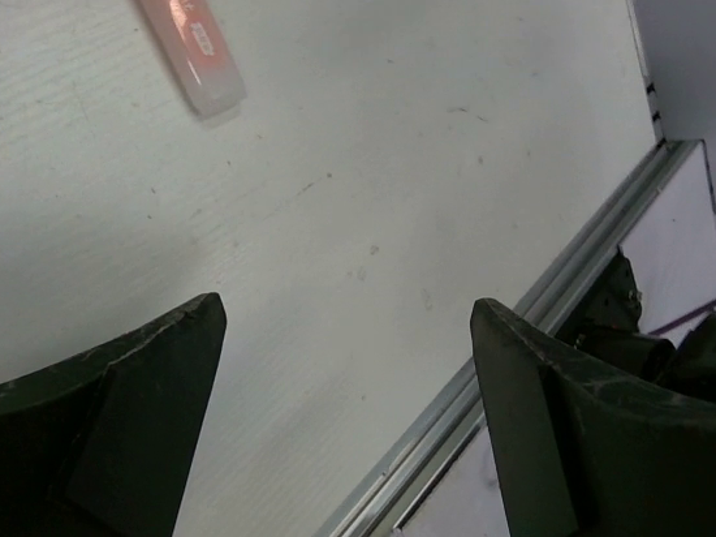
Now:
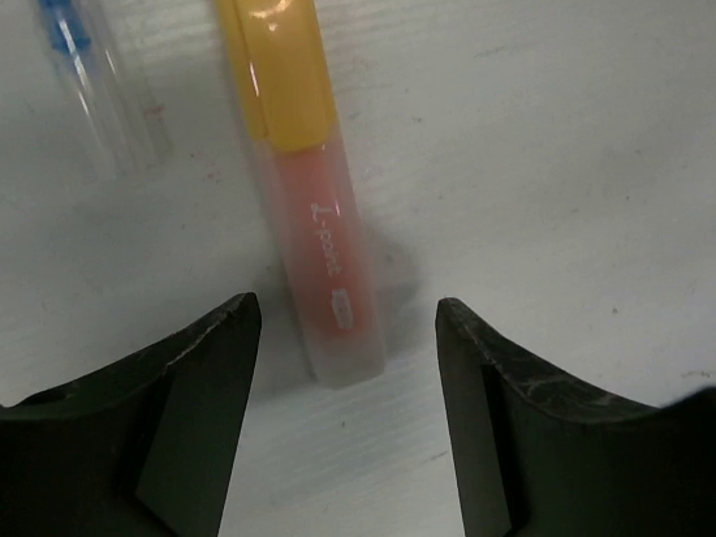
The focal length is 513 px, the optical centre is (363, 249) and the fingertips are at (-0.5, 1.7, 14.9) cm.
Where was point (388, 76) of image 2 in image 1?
out of view
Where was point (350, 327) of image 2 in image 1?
[213, 54]
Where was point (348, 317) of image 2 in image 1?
[208, 46]
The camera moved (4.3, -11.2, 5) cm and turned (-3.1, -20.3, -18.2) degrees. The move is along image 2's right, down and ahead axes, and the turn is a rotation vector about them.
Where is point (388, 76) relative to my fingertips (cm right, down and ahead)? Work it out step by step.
In image 1: out of view, so can't triangulate
Estimated depth ≈ 14.2 cm
Right of the camera = (x - centre x) * depth / focal length = (388 - 363) * 14.2 / 513 = 0.7 cm
Down from the camera = (y - centre y) * depth / focal length = (76 - 249) * 14.2 / 513 = -4.8 cm
Offset = (right, down, depth) - fingertips = (0.7, -4.8, 14.2) - (-0.5, 1.7, 14.9) = (1.2, -6.5, -0.7) cm
Would the fingertips close on that exact spot? no
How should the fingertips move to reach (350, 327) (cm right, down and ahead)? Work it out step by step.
In image 1: (213, 54)
Lens distortion: small
Corrected for the turn = (213, 54) rotated by (3.1, 20.3, 18.2) degrees = (467, 17)
Parallax in y = 17 - 327 = -310 px
Pixels from centre = 17 - 249 = -232 px
Depth = (focal length * move down - pixels from centre * move ahead) / parallax = (513 * (-11.2) - (-232) * 5) / (-310) = (-5745.6 - (-1160)) / (-310) = -4585.6 / (-310) = 14.8 cm
Right of the camera = (x - centre x) * depth / focal length = (350 - 363) * 14.8 / 513 = -0.4 cm
Down from the camera = (y - centre y) * depth / focal length = (327 - 249) * 14.8 / 513 = 2.3 cm
Offset = (right, down, depth) - fingertips = (-0.4, 2.3, 14.8) - (-0.5, 1.7, 14.9) = (0.1, 0.6, -0.1) cm
Would the fingertips close on that exact spot? yes
